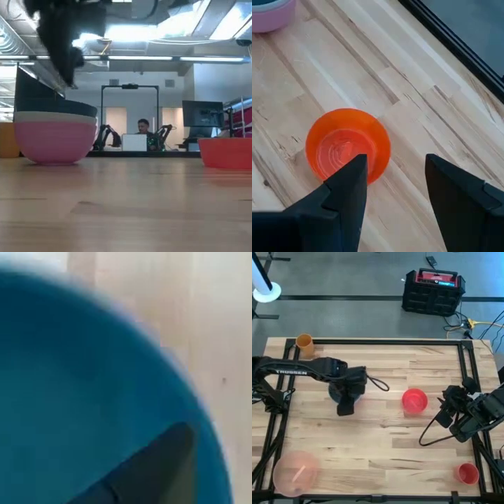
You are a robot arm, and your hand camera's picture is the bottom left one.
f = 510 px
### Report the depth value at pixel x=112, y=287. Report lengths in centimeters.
About 23.7 centimeters.

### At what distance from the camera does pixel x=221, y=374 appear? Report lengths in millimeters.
The depth is 239 millimeters.

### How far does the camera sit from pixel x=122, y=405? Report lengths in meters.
Approximately 0.235 meters.

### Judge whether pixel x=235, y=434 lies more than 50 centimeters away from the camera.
no

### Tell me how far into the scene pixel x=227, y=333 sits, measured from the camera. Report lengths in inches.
It's roughly 9.3 inches from the lens.

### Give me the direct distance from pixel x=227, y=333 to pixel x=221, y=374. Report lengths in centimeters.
About 2.0 centimeters apart.

